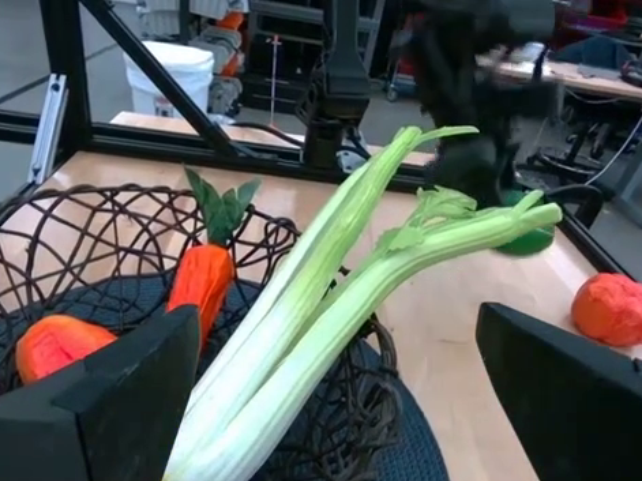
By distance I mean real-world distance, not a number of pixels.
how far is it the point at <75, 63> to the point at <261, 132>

12.2 inches

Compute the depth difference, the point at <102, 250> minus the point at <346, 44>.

-6.1 inches

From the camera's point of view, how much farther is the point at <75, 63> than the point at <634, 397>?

19.3 inches

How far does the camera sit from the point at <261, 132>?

30.5 inches

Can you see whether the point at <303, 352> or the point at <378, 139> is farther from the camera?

the point at <378, 139>

